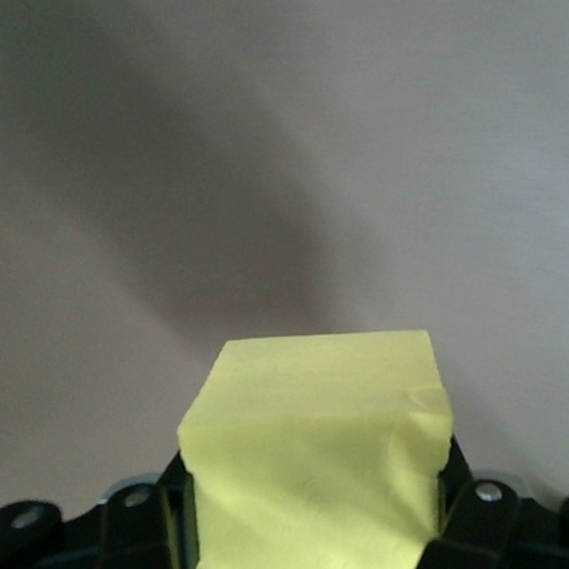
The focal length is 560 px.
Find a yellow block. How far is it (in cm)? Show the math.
Location: (315, 436)
Opposite edges: (182, 454), (447, 454)
Size in the image = 447 − 182 = 265 px
True size ≈ 5.9 cm
Depth = focal length × true size / size in the image = 560 × 5.9 / 265 = 12.5 cm
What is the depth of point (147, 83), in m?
0.23
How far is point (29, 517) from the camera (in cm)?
10.4
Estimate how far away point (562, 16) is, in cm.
22.8
